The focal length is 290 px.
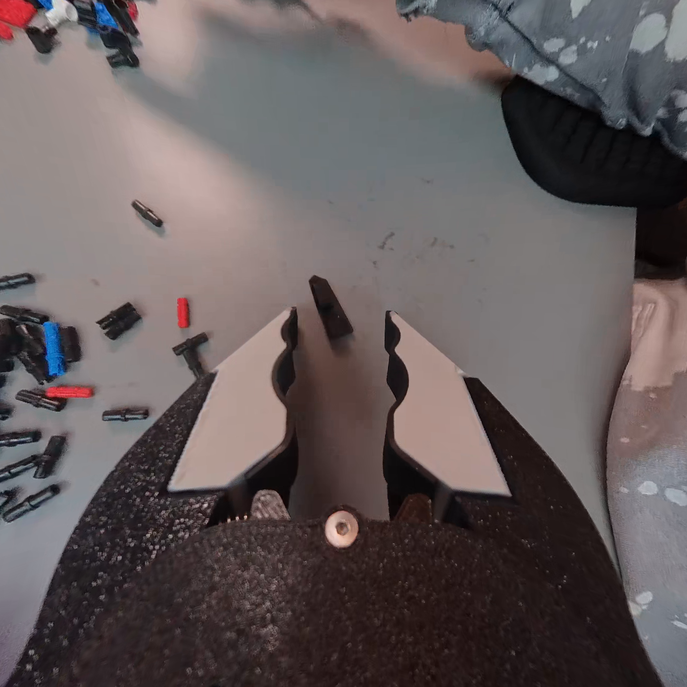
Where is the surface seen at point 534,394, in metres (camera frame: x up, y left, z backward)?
(-0.032, -0.118, -0.179)

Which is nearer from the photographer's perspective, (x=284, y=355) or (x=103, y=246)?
(x=284, y=355)

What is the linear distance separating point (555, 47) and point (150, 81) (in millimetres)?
269

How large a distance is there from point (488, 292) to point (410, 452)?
0.516 feet

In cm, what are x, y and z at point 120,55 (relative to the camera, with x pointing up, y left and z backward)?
(16.6, 12.9, -16.7)

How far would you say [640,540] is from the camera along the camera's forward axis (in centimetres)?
15.6

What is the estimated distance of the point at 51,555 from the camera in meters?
0.11

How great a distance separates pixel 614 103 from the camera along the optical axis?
0.716 ft

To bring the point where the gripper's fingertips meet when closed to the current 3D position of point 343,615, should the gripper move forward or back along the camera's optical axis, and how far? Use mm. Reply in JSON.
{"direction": "back", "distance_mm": 111}

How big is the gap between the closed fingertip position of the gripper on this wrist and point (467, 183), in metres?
0.15

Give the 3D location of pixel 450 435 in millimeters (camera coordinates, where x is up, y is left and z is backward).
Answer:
(-24, -28, -74)

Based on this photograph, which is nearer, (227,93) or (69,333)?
(69,333)

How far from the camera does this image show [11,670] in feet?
0.34

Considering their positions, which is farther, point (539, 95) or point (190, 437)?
point (539, 95)

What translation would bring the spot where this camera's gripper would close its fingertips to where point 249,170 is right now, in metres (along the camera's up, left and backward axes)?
(0.090, 0.057, -0.021)

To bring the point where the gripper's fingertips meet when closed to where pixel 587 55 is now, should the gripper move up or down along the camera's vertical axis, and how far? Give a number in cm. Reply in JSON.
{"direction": "up", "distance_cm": 18.6}

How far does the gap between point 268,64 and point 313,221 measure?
123 mm

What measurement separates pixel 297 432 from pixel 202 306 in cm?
8.0

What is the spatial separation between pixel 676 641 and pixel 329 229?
29.3 centimetres

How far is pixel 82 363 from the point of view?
0.13 metres

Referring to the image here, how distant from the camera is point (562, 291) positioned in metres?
0.20

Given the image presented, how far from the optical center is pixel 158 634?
4.0cm

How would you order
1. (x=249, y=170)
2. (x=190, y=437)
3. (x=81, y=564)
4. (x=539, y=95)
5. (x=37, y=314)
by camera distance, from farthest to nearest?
(x=539, y=95)
(x=249, y=170)
(x=37, y=314)
(x=190, y=437)
(x=81, y=564)

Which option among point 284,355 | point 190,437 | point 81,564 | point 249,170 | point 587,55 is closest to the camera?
point 81,564

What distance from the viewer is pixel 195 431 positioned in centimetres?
7.4

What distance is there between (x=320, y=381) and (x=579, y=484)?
0.17 metres

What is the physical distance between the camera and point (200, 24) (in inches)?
7.56
